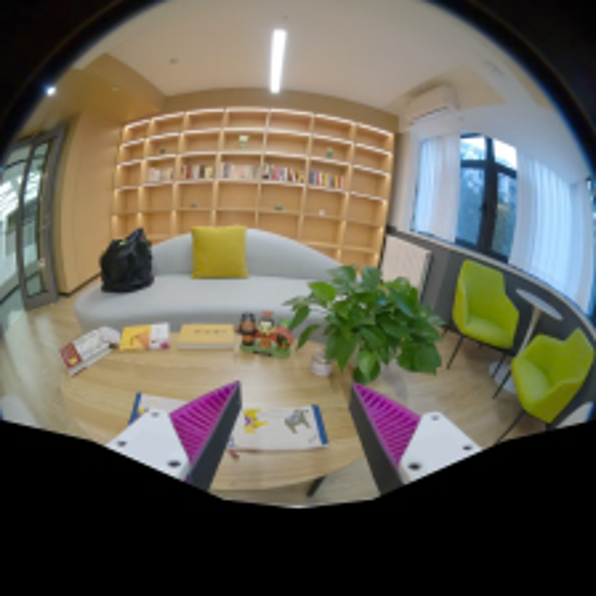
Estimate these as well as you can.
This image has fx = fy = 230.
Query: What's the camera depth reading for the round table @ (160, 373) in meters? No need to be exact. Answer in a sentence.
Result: It's roughly 0.6 m from the lens.
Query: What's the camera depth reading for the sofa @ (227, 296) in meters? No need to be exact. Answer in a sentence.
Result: It's roughly 1.3 m from the lens.
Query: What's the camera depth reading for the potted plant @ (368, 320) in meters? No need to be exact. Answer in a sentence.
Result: It's roughly 0.6 m from the lens.
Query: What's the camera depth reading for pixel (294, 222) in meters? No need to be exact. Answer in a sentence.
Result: It's roughly 3.0 m from the lens.
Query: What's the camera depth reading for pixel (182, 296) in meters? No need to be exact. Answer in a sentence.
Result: It's roughly 1.2 m from the lens.
